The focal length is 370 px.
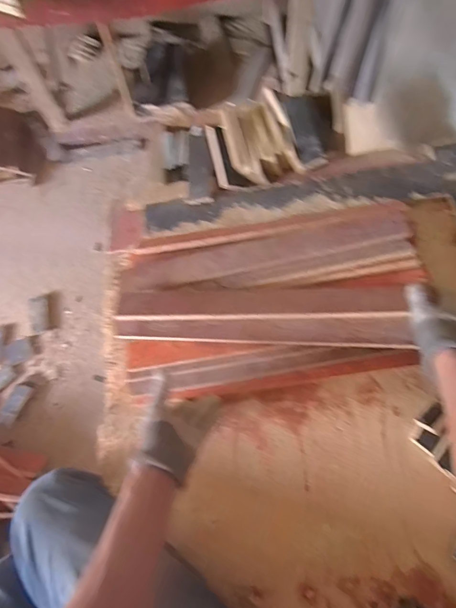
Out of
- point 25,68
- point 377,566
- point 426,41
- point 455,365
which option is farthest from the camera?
point 25,68

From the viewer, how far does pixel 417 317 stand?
1.720 feet

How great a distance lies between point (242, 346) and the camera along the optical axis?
593 millimetres

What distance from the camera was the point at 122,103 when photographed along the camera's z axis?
1.631m

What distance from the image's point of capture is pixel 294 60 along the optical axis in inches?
57.62

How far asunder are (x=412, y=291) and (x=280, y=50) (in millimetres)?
1402

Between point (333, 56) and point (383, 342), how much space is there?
0.995m

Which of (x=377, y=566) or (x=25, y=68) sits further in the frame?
(x=25, y=68)

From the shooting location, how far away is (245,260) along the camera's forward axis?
644 millimetres

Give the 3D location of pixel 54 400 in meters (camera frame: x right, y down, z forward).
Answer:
(-0.613, 0.340, 1.298)

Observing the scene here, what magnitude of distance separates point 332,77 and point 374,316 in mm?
935

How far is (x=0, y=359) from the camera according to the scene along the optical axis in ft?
4.424

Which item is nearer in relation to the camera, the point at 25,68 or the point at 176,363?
the point at 176,363

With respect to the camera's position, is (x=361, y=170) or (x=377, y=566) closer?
(x=377, y=566)

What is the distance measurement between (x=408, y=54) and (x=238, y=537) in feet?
3.771

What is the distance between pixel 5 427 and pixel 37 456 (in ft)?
0.481

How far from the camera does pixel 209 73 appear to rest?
1.764 metres

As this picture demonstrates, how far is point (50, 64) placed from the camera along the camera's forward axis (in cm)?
156.6

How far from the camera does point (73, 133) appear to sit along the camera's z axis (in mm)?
1684

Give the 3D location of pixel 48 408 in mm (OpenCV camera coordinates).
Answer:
(-628, 366, 1284)

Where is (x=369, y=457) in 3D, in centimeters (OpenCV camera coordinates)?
(21.6, 23.4, 56.2)

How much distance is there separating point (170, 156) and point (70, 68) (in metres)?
1.405

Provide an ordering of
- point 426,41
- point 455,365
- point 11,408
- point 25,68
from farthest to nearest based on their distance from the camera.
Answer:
1. point 25,68
2. point 11,408
3. point 426,41
4. point 455,365
